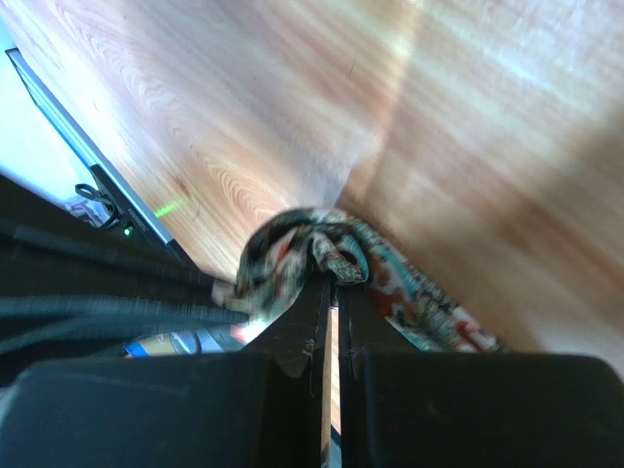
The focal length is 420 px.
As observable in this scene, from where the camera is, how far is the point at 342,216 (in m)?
0.129

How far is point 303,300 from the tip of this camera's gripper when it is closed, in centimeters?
3.8

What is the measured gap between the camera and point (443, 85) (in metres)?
0.082

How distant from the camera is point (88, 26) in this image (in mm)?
241

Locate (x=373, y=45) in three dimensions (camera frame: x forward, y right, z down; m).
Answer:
(0.090, 0.014, -0.041)

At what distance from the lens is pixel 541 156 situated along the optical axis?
0.074 meters

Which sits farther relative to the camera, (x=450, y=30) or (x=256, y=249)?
(x=256, y=249)

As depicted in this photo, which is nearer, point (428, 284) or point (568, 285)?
point (568, 285)

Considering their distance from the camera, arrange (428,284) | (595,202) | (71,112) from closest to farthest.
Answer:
(595,202), (428,284), (71,112)

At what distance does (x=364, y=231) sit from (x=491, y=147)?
0.170 feet

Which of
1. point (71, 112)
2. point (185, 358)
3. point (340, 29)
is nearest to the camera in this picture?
point (185, 358)

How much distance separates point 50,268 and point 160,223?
0.318 metres

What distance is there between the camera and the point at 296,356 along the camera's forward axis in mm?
77

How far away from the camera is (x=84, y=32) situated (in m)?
0.252

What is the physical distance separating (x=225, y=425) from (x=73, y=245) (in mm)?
88

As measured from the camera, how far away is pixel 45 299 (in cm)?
9.6

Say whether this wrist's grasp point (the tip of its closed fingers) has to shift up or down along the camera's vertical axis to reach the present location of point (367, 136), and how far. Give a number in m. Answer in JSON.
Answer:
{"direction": "up", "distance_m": 0.042}

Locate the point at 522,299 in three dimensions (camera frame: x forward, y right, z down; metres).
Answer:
(0.096, 0.050, 0.015)

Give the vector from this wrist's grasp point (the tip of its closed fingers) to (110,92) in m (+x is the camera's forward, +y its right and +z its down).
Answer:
(0.129, -0.139, -0.108)

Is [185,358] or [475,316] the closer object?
[185,358]

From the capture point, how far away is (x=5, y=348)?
112 millimetres

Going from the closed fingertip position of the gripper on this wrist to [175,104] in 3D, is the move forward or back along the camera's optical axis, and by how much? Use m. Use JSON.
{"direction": "forward", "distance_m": 0.053}

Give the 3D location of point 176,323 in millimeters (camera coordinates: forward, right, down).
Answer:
(123, -39, 26)

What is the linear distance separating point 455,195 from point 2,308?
0.338 ft

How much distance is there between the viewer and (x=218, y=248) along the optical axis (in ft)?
0.929

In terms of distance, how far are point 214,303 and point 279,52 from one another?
73 millimetres
